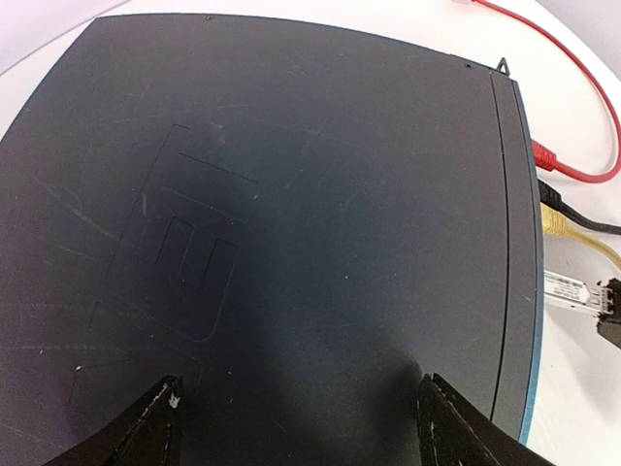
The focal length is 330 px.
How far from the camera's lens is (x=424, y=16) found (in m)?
0.24

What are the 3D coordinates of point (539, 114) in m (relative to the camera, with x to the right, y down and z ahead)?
(0.191, -0.090, 0.206)

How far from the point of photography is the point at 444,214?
0.407 ft

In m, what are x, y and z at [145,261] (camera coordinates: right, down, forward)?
(-0.059, 0.013, 0.116)

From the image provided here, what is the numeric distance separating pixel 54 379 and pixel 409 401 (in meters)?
0.14

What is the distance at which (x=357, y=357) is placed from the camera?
0.10 metres

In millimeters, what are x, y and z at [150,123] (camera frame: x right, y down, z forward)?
(-70, -48, 139)

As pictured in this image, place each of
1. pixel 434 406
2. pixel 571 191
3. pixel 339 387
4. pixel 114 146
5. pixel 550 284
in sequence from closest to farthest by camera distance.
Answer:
pixel 434 406
pixel 339 387
pixel 114 146
pixel 550 284
pixel 571 191

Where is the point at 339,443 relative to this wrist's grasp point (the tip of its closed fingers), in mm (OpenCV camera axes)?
(13, 19, 1)

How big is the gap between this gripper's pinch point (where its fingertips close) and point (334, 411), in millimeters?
15

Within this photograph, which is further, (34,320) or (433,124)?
(433,124)

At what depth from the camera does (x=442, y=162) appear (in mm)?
133

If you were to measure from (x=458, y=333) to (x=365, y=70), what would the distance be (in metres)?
0.13

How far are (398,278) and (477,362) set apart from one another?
4.5 centimetres

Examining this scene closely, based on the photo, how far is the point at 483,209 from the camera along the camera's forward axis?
0.411 feet

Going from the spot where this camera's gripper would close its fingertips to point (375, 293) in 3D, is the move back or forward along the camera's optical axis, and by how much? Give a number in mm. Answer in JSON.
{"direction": "forward", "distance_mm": 20}

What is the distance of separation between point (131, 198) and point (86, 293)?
0.04m

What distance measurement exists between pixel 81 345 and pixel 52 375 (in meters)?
0.02

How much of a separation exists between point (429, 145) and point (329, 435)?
0.403 feet

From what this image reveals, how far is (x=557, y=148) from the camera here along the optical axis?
0.638ft

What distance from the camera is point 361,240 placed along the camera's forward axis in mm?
120

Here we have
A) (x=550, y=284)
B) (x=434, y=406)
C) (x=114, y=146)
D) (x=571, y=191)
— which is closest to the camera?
(x=434, y=406)

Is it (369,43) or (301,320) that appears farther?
(369,43)

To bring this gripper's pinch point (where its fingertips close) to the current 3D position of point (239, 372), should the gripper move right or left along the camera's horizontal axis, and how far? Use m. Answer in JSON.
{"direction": "left", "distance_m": 0.020}

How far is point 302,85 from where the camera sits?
0.15m

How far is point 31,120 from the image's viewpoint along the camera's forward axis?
0.468ft

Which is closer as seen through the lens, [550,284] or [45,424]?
[45,424]
